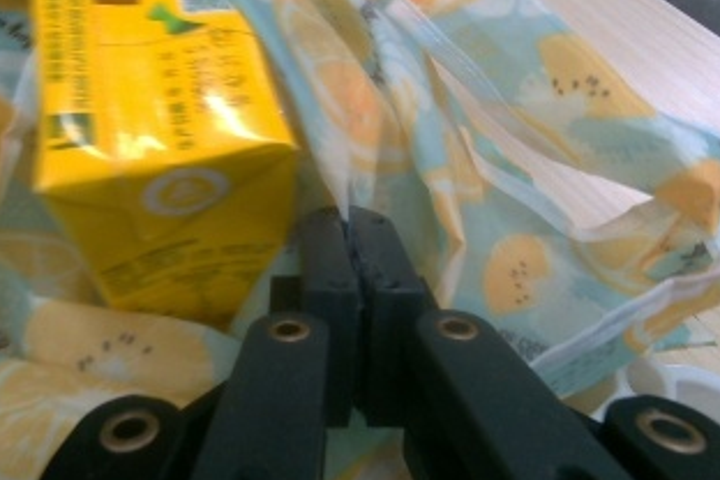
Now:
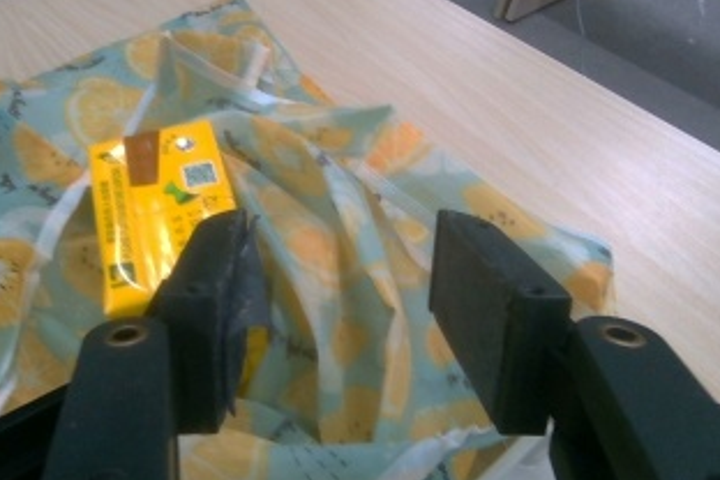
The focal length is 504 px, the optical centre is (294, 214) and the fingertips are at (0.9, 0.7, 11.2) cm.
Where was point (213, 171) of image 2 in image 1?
out of view
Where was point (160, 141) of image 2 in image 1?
out of view
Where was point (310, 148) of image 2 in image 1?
out of view
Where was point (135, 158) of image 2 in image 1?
out of view
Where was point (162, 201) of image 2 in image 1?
[145, 30]
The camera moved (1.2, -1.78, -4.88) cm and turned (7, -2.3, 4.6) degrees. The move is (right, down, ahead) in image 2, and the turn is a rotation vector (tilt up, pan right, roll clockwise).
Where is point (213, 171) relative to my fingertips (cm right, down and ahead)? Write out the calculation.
In image 1: out of view, so can't triangulate
Estimated depth ≈ 15.8 cm
Right of the camera = (x - centre x) × depth / focal length = (213 - 294) × 15.8 / 504 = -2.5 cm
Down from the camera = (y - centre y) × depth / focal length = (171 - 214) × 15.8 / 504 = -1.3 cm
From the fingertips = (right, down, depth) - fingertips = (-2.5, -1.3, 15.8) - (0.9, 0.7, 11.2) = (-3.4, -2.0, 4.6) cm
Between the fingers? no
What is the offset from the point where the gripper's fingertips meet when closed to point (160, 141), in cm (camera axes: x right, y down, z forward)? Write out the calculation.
In image 1: out of view, so can't triangulate
Estimated depth ≈ 16.6 cm
Right of the camera = (x - centre x) × depth / focal length = (160 - 294) × 16.6 / 504 = -4.4 cm
Down from the camera = (y - centre y) × depth / focal length = (141 - 214) × 16.6 / 504 = -2.4 cm
From the fingertips = (right, down, depth) - fingertips = (-4.4, -2.4, 16.6) - (0.9, 0.7, 11.2) = (-5.3, -3.1, 5.4) cm
Between the fingers? no
